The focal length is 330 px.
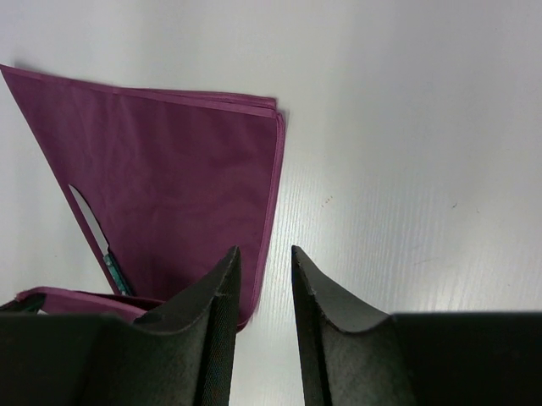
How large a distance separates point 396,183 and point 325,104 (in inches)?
3.73

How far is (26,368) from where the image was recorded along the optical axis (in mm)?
36

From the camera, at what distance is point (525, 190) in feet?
0.797

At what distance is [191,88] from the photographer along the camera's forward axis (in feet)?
1.176

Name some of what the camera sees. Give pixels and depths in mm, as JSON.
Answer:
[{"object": "knife", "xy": [94, 227], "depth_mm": 454}, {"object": "napkin", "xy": [169, 169], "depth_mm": 384}]

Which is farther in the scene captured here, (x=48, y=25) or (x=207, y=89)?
(x=48, y=25)

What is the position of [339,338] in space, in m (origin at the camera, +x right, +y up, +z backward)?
(0.013, -0.025, -0.061)

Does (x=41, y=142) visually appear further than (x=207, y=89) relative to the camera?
Yes

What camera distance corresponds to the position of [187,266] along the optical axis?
1.281ft

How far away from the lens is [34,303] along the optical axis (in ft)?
1.088

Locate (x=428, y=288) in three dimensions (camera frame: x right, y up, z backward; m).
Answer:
(0.136, -0.072, -0.280)

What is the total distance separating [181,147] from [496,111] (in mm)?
298

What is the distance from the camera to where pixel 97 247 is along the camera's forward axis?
45.3 centimetres

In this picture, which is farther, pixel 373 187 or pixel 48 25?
pixel 48 25

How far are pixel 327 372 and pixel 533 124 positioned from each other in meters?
0.260

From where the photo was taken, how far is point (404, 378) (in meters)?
0.036

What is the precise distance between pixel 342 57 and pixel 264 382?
345 millimetres

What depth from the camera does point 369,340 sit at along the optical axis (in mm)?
45
